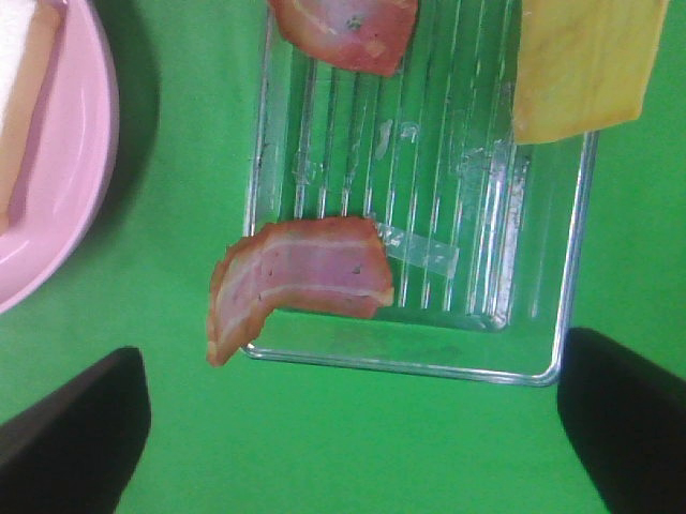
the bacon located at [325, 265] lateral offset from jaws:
Left 0.6 centimetres.
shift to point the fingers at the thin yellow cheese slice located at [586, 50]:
Right 9.4 centimetres / up 6.5 centimetres.
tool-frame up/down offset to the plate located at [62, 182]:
Up 0.6 centimetres.
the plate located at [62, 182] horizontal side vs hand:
Left.
